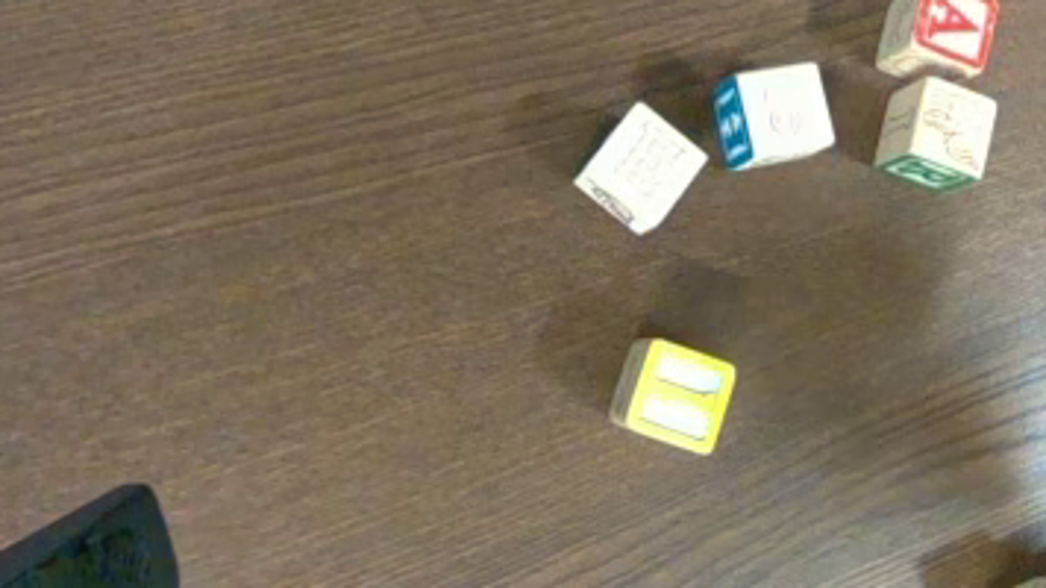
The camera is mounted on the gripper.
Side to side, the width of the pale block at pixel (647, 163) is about three centimetres.
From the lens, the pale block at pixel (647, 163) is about thirty-two centimetres away.
